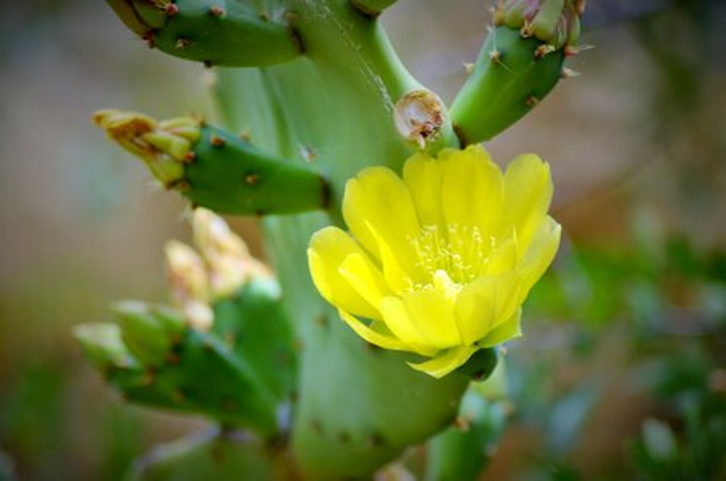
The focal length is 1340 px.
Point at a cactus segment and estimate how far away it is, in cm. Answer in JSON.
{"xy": [215, 165], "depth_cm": 37.8}
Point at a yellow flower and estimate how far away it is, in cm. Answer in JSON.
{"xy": [439, 252], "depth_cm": 35.4}
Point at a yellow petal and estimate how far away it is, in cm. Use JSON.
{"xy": [382, 212], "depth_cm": 35.2}
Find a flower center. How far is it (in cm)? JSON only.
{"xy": [451, 255], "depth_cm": 35.5}
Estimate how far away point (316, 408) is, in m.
0.45
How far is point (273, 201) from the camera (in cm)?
38.9
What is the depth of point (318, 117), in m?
0.39
